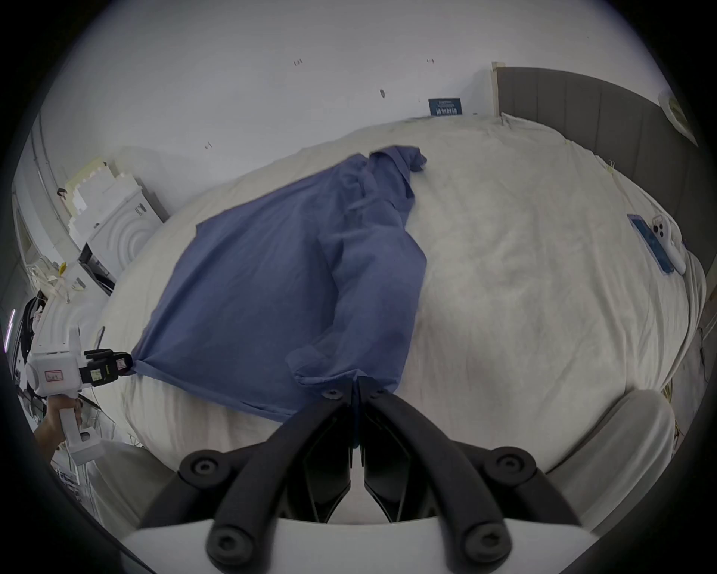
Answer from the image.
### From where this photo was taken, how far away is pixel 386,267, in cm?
18.9

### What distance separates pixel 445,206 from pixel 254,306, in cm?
29.8

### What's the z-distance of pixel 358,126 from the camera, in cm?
86.9

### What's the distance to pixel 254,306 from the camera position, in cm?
24.2

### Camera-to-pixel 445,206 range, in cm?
28.5

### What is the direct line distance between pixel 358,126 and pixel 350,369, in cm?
113.1

